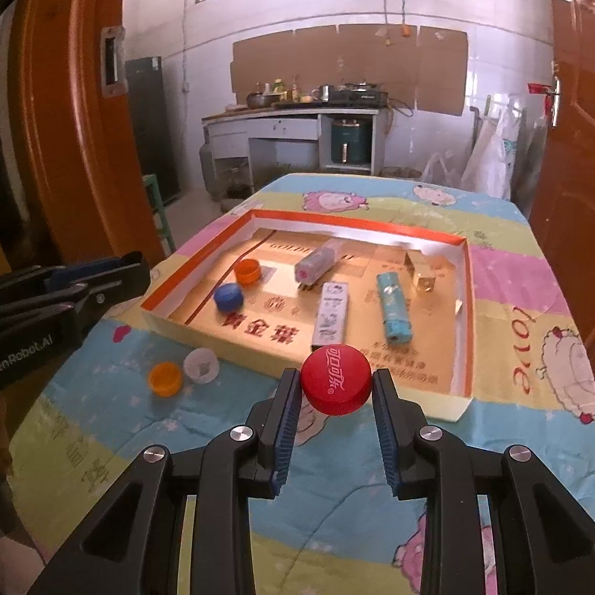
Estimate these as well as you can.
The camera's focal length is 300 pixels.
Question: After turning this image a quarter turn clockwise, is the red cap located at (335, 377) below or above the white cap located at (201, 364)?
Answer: Below

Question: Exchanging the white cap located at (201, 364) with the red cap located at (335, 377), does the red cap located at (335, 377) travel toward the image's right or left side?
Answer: Left

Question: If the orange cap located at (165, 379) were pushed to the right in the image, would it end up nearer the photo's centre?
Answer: Yes

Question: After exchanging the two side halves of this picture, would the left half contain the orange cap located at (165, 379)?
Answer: No

